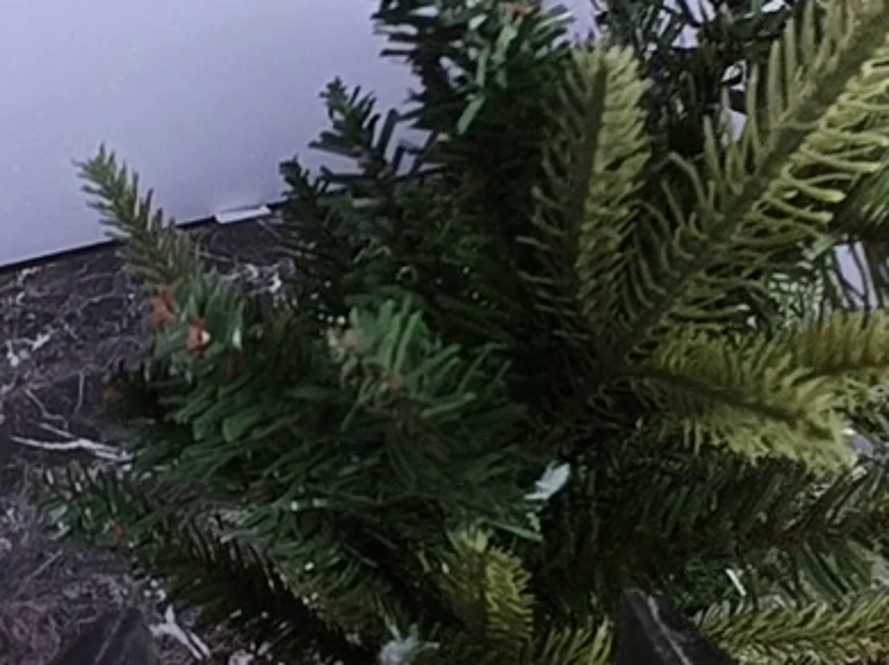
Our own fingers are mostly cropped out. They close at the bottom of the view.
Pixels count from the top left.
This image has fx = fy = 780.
[INFO] move to the tree in tool frame (mm): 44 right, 13 up, 62 forward
